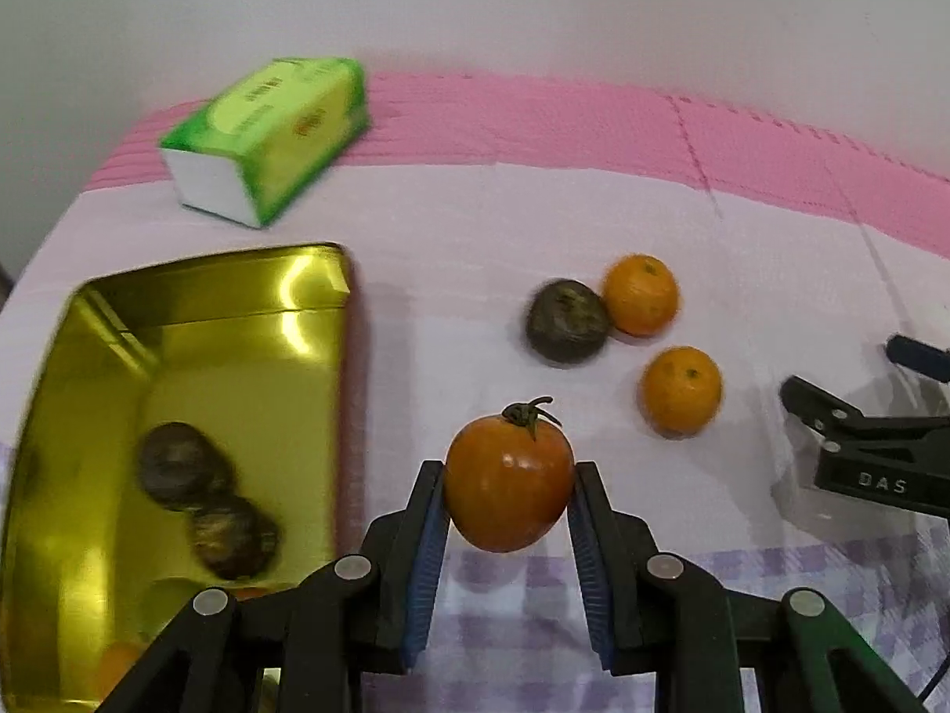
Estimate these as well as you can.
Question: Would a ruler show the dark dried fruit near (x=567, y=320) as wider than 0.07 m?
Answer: no

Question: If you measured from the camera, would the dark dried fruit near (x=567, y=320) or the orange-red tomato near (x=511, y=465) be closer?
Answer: the orange-red tomato

